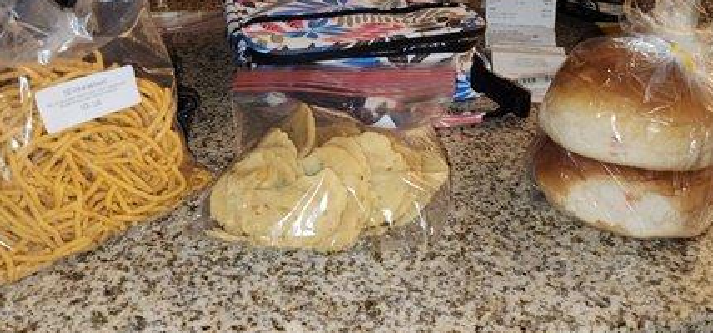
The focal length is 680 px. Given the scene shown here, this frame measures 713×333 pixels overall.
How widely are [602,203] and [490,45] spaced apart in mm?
352

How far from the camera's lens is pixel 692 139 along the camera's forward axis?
0.55 meters

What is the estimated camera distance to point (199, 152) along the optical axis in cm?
69

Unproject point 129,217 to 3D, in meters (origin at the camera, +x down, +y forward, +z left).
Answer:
(0.04, 0.56, 0.19)

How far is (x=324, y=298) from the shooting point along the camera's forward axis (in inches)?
20.2

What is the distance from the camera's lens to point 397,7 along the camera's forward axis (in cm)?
73

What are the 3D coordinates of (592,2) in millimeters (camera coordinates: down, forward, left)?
(-235, 988, -336)

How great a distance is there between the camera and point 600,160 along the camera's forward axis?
57cm

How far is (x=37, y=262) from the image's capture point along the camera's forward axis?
516 millimetres

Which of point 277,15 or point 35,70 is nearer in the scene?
point 35,70

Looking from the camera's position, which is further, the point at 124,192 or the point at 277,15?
the point at 277,15

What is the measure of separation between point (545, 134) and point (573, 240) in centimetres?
11

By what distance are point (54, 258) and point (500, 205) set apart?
1.27 ft

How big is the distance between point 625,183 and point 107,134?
42 centimetres

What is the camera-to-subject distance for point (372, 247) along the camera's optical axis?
56 cm

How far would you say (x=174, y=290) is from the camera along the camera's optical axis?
514mm

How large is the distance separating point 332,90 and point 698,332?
1.24ft

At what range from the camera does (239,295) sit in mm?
512

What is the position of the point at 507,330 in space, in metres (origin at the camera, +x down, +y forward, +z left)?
(0.12, 0.50, -0.11)

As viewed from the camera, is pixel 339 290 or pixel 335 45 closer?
pixel 339 290

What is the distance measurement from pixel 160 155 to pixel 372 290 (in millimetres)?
213
